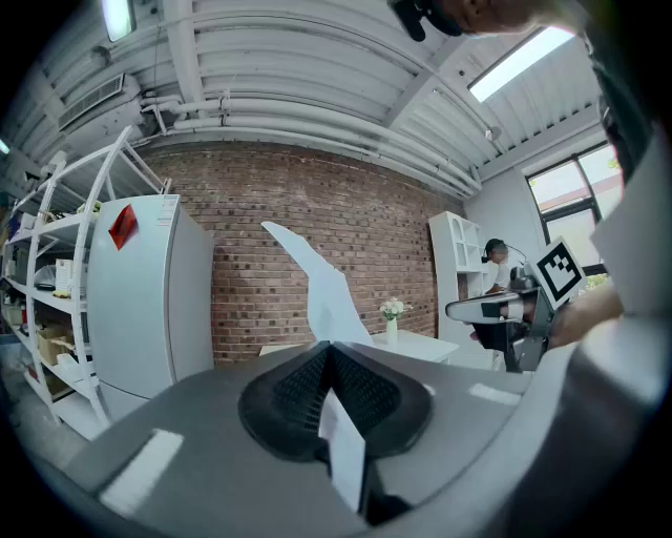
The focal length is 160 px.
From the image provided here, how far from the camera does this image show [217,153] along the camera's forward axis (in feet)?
3.563

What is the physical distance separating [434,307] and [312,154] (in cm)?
213.7

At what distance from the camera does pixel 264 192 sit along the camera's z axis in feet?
3.897

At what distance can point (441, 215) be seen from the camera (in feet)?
5.137

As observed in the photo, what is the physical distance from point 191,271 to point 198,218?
60.2 cm

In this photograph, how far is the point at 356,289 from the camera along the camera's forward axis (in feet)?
4.355

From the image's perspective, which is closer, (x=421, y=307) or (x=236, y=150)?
(x=236, y=150)

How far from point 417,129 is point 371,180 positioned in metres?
0.977

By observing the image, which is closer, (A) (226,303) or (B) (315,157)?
(A) (226,303)

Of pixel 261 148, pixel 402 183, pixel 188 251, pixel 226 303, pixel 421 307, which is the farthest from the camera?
pixel 402 183

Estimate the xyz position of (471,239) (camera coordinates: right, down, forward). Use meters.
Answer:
(1.843, -0.367, 1.705)

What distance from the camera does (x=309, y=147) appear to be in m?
1.412

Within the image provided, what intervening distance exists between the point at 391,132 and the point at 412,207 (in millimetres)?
887

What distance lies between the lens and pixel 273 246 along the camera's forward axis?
3.788 feet

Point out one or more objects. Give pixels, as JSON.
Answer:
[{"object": "paper", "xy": [321, 289]}]

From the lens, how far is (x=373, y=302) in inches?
53.76

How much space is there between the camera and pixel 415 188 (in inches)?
73.63

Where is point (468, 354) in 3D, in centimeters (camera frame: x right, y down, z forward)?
(131.9, 86.5, 114.9)
